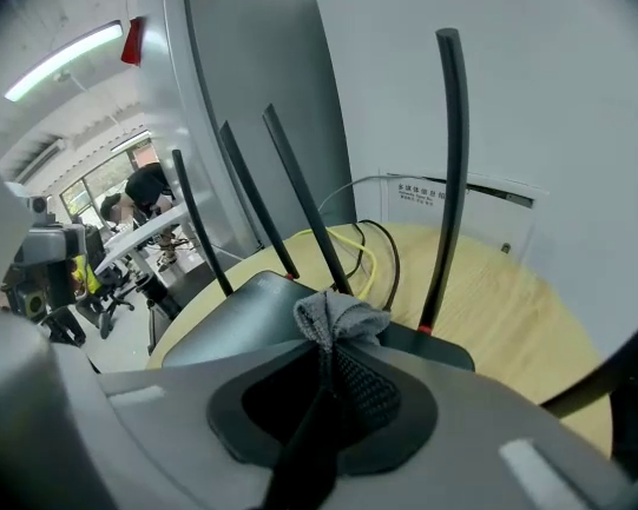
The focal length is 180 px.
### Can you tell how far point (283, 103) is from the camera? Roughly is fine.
0.37 m

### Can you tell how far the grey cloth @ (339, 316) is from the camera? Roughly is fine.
0.11 m

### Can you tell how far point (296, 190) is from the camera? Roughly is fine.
0.14 m

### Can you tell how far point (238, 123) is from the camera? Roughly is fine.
0.31 m

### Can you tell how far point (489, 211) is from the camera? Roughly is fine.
0.21 m

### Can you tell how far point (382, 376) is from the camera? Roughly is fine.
0.06 m

